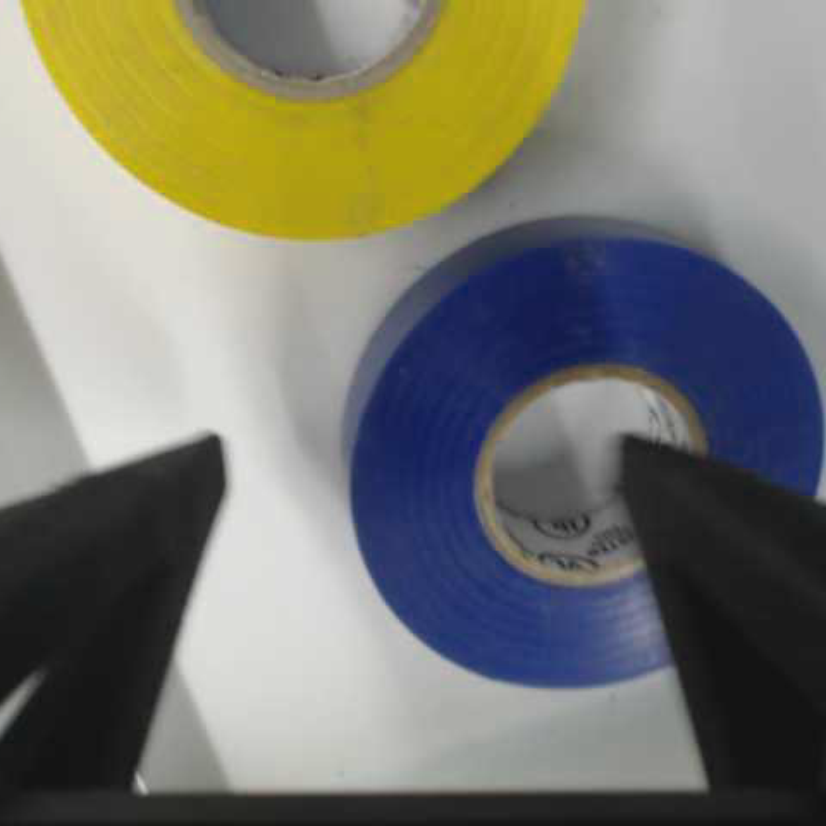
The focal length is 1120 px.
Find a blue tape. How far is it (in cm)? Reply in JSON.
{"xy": [441, 518], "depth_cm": 17.8}
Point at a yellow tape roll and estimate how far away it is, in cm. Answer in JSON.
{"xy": [305, 164], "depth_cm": 16.0}
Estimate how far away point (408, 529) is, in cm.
17.8
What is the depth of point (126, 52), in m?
0.153
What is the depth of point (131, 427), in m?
0.188
